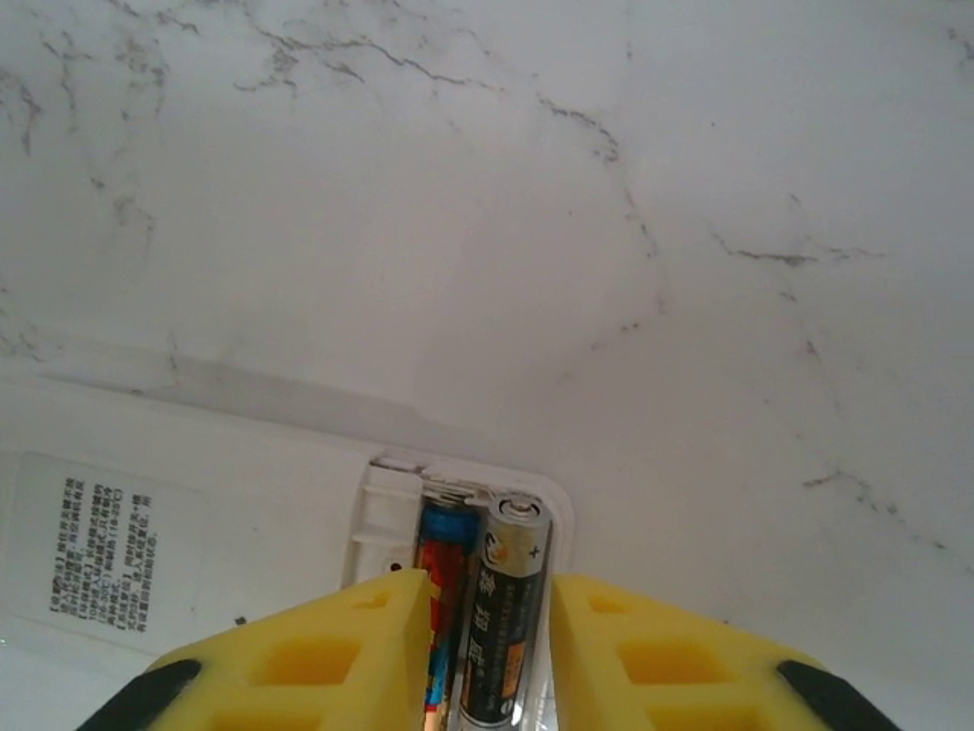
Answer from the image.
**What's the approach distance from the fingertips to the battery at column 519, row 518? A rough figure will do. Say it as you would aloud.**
One centimetre

